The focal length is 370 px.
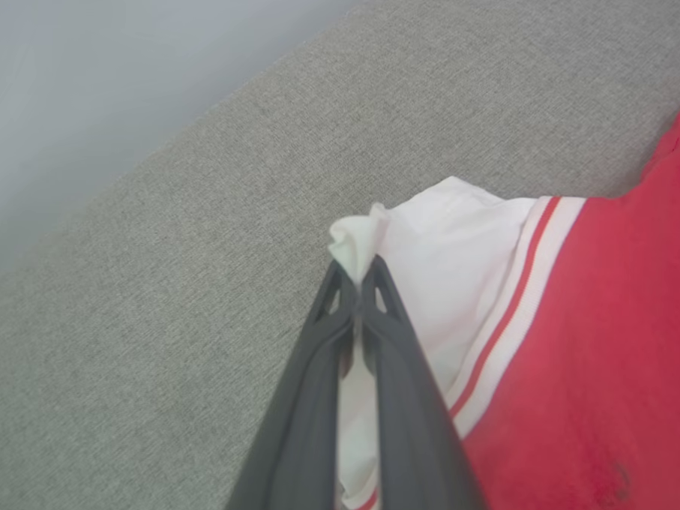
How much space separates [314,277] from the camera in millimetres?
186

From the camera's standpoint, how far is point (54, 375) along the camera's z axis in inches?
7.83

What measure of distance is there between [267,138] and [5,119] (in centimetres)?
24.0

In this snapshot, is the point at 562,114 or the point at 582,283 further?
the point at 562,114

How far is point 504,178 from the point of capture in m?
0.18

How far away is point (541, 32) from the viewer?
21.0cm

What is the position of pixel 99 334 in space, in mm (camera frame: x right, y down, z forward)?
(-125, 41, 201)

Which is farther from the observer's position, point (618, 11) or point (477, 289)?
point (618, 11)

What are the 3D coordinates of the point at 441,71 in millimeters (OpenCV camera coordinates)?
(62, -112, 214)

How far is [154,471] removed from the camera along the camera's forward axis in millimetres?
173

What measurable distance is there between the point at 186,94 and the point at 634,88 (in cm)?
37.0

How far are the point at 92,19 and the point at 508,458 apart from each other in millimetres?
386

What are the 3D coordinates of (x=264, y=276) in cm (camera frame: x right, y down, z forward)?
(-3.8, 1.1, 19.2)

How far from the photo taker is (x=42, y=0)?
24.7 centimetres

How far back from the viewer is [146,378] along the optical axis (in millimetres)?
187

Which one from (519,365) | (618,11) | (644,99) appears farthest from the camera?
(618,11)

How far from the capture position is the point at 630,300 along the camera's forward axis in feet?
0.50

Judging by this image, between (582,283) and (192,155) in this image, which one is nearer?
(582,283)

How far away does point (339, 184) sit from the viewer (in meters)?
0.20

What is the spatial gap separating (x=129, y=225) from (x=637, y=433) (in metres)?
0.27

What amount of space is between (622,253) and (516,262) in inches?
2.04

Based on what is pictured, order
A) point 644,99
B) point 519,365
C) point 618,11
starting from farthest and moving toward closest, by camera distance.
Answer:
point 618,11 → point 644,99 → point 519,365

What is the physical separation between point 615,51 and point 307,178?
0.654 ft
